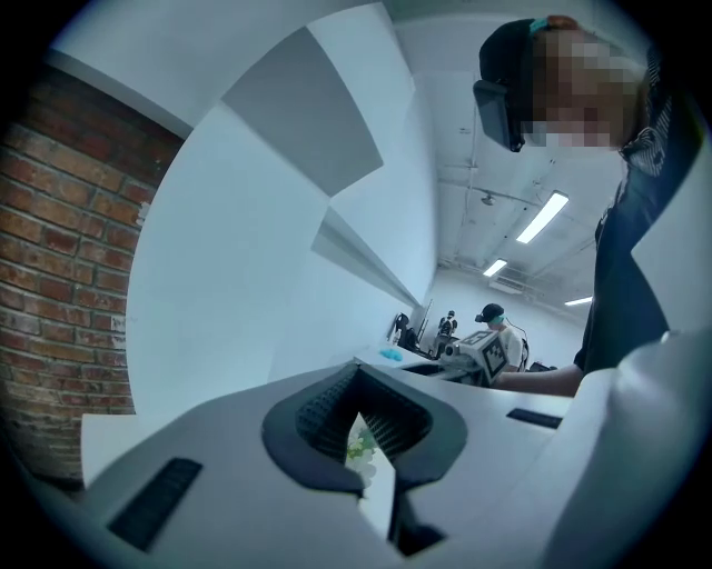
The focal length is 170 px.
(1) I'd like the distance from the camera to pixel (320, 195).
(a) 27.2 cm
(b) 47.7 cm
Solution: (b)
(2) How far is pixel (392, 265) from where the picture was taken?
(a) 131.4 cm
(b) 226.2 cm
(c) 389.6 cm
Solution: (a)
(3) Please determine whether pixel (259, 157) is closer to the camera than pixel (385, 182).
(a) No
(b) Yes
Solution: (b)
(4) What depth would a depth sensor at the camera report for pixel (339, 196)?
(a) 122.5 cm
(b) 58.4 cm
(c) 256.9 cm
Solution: (b)
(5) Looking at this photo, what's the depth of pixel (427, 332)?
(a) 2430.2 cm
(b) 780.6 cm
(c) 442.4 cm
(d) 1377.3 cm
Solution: (c)
